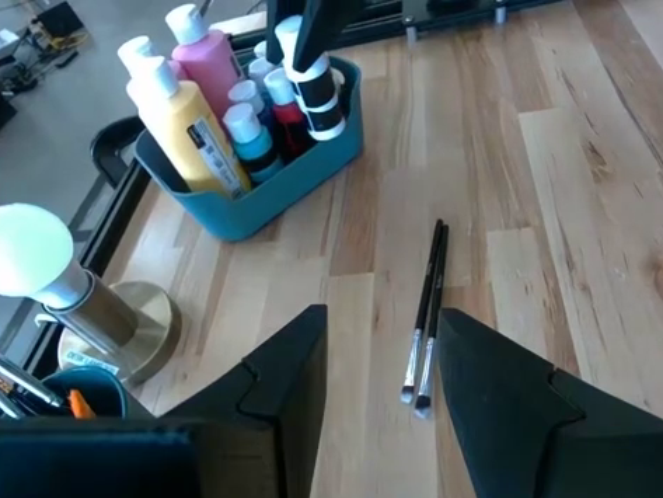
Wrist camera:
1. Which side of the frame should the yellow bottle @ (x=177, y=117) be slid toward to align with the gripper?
right
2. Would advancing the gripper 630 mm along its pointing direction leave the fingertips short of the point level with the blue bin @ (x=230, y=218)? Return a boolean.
false
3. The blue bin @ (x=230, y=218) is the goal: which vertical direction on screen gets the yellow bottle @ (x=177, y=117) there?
down
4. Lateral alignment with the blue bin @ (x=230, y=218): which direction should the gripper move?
left
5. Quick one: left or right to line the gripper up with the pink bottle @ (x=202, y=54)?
left
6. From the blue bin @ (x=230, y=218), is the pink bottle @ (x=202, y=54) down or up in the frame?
up
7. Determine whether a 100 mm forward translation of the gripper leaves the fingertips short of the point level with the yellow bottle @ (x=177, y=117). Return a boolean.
true
